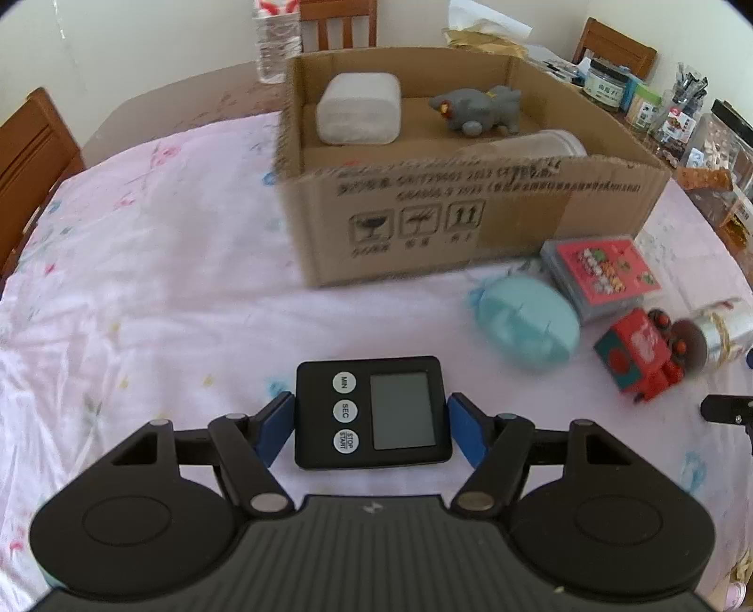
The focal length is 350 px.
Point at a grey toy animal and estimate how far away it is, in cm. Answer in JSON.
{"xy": [479, 110], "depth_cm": 23.8}
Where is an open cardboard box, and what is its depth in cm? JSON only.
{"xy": [470, 221], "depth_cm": 17.2}
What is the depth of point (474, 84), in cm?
32.1
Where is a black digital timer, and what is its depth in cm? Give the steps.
Location: (400, 410)
Endpoints: (369, 359), (374, 467)
Apparent size = √((374 − 369)² + (467 − 359)²) = 108 px
Actual size ≈ 4.5 cm
Distance = focal length × actual size ÷ apparent size = 350 × 4.5 ÷ 108 = 14.6 cm
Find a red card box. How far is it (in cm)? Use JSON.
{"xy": [603, 273], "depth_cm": 17.8}
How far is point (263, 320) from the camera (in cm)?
18.4
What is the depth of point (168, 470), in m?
0.068
